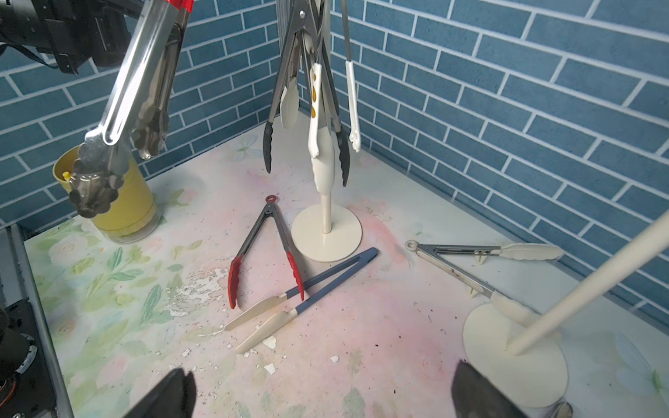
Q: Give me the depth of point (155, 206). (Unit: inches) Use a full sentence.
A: The estimated depth of point (155, 206) from the camera is 23.1 in.
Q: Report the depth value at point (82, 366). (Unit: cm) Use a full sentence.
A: The depth of point (82, 366) is 41.2 cm.
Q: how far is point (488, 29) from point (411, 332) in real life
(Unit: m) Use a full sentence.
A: The 3D distance between point (411, 332) and point (488, 29) comes to 0.477 m.
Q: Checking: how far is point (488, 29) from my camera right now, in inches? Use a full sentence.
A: In camera coordinates, point (488, 29) has a depth of 19.8 in.
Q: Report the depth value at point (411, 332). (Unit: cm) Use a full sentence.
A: Point (411, 332) has a depth from the camera of 48.2 cm.
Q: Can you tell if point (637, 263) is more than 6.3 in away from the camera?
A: Yep.
